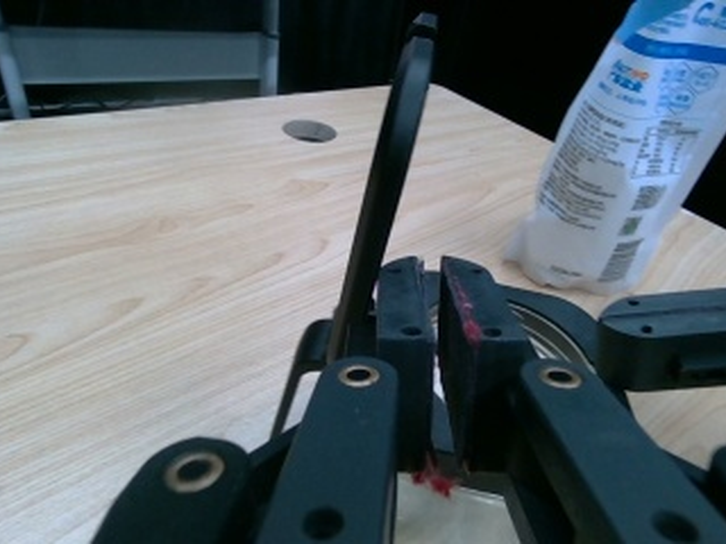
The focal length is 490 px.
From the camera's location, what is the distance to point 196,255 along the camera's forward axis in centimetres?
29.2

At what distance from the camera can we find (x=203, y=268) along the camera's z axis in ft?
0.928

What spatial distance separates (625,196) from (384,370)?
0.247m

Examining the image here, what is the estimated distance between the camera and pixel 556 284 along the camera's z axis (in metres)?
0.312

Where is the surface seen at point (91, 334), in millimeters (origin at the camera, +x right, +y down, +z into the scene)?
(-126, 29, 234)

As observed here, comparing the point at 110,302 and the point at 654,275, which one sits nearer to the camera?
the point at 110,302

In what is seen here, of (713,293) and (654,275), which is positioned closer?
(713,293)

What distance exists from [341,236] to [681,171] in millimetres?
206

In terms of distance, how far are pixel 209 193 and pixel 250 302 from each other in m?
0.115

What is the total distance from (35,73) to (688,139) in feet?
5.232

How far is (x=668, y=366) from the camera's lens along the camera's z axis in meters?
0.129

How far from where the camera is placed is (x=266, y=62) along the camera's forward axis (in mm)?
1645

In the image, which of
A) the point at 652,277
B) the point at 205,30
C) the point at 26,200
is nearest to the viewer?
the point at 26,200

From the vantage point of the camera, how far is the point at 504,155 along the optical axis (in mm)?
489

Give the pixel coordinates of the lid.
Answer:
[389, 171]

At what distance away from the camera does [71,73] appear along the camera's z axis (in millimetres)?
1399

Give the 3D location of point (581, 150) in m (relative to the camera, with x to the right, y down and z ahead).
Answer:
(0.118, -0.066, 0.261)

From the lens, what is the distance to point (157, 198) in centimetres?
33.1
